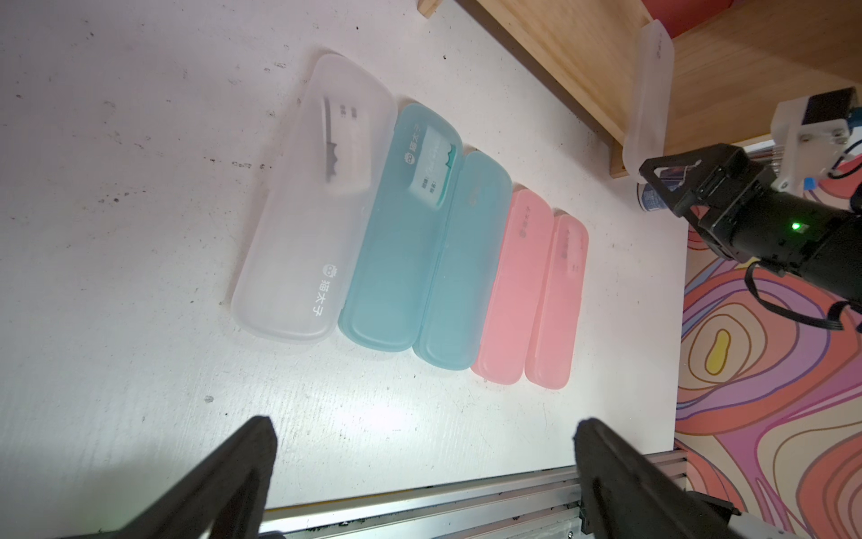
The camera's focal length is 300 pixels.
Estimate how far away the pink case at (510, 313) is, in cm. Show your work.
Physical span ≈ 22.3 cm
Edge pixels: (494, 382), (538, 196)
Apparent span = √((538 − 494)² + (382 − 196)²) = 191 px
Depth = focal length × physical span / apparent span = 300 × 22.3 / 191 = 35.0 cm
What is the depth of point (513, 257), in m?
0.37
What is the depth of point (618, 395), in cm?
50.6
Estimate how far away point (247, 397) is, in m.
0.22
